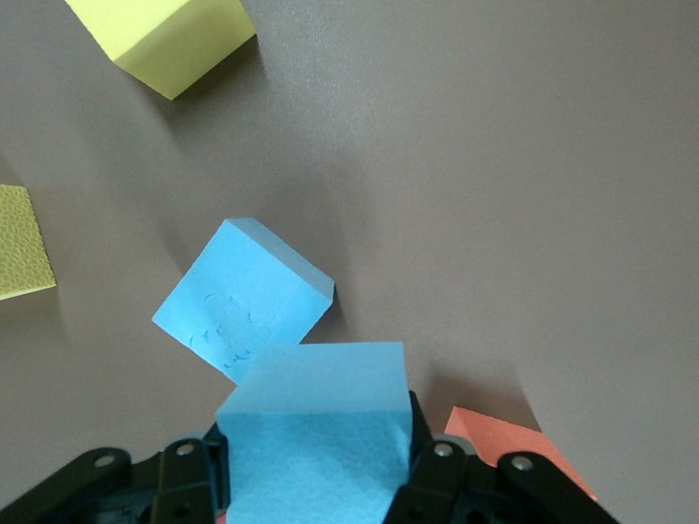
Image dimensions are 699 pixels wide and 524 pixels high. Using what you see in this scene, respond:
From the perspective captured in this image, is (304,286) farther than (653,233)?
No

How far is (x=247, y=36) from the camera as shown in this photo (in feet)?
0.763

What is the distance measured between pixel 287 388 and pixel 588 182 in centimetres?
21.3

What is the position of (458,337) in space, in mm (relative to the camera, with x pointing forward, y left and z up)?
(257, -64, -43)

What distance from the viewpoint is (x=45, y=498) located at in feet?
0.308

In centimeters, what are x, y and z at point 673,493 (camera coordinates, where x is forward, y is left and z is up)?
(27.0, -20.5, -14.6)

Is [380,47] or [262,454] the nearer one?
[262,454]

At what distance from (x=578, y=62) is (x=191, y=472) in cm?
27.2

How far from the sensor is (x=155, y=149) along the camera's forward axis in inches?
9.55

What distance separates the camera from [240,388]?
0.135 m

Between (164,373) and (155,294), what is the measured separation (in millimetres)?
50

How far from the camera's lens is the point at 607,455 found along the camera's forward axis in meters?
0.267

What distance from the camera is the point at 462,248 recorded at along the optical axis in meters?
0.251

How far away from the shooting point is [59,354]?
0.842ft

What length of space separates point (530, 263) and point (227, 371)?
0.180 metres

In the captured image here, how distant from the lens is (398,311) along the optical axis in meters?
0.255

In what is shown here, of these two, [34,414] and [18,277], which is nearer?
[18,277]

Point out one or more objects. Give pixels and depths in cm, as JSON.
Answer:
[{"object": "light blue block", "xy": [317, 438], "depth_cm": 12.1}]
